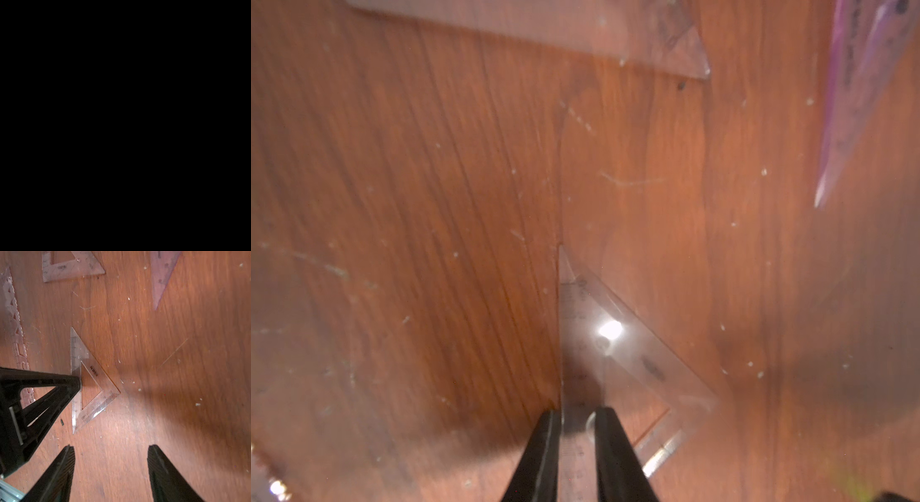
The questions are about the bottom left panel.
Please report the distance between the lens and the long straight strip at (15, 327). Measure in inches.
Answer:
7.3 inches
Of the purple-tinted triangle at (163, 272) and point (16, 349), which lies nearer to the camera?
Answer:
The purple-tinted triangle at (163, 272)
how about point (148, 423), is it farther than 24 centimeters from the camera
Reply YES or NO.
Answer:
NO
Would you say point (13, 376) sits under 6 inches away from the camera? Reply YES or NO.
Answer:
YES
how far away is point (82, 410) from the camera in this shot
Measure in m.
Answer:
0.155 meters
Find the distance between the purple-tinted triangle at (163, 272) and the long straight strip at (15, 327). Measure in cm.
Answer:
20.1 centimeters
